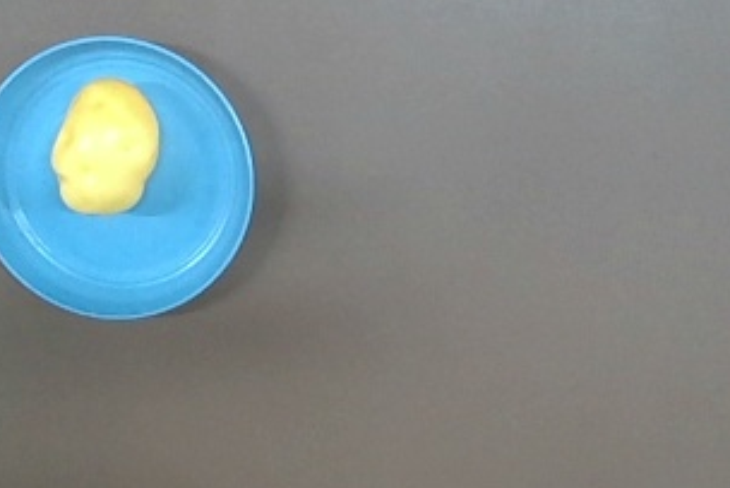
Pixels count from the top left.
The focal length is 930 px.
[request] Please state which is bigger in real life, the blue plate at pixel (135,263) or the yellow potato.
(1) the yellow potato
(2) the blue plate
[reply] (2) the blue plate
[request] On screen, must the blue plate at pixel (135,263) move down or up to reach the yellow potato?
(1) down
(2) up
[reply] (2) up
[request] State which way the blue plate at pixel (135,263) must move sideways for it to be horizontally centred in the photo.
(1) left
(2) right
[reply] (2) right
